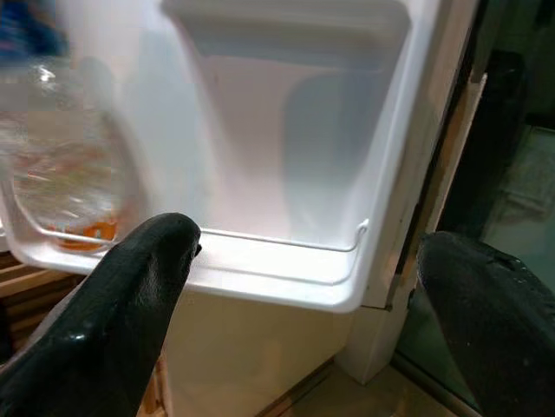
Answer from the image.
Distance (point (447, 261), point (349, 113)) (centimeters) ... 19.5
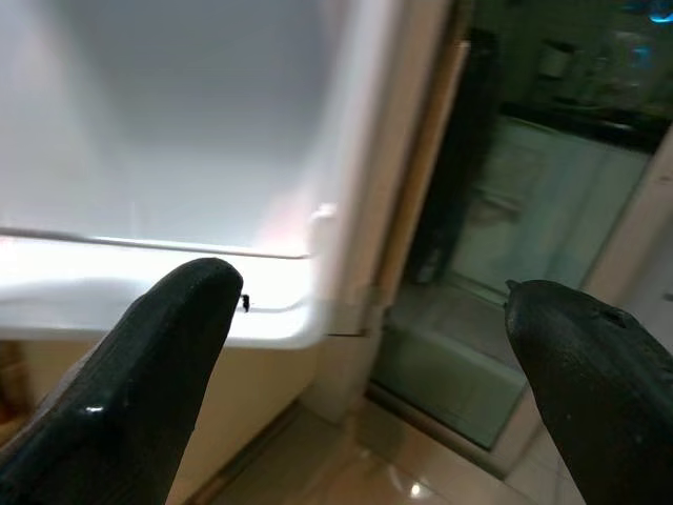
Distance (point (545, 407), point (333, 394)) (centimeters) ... 87.5
